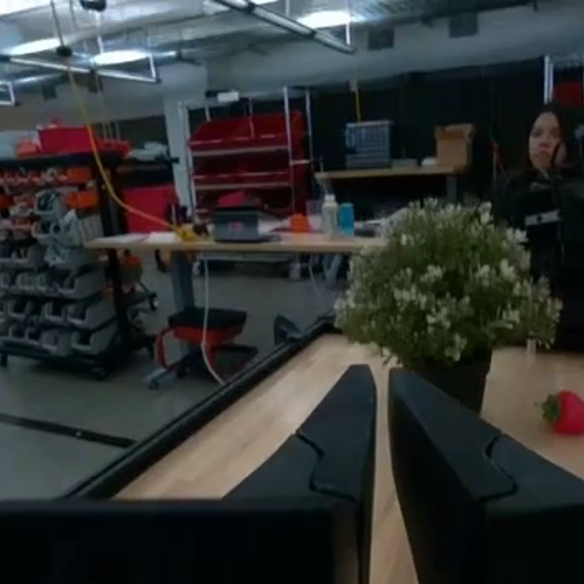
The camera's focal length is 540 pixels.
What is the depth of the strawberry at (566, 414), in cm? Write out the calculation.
Physical size: about 4.2 cm
Opposite edges: (557, 392), (574, 433)
Apparent size = sqrt((574 - 557)^2 + (433 - 392)^2) = 44 px
Distance = focal length * physical size / apparent size = 540 * 4.2 / 44 = 51.5 cm
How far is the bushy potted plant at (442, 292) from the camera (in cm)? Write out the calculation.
Physical size: about 14.5 cm
Opposite edges: (385, 234), (495, 346)
Apparent size = sqrt((495 - 385)^2 + (346 - 234)^2) = 157 px
Distance = focal length * physical size / apparent size = 540 * 14.5 / 157 = 49.9 cm
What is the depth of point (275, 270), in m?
5.192
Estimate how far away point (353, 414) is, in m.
0.082
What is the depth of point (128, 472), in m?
0.479
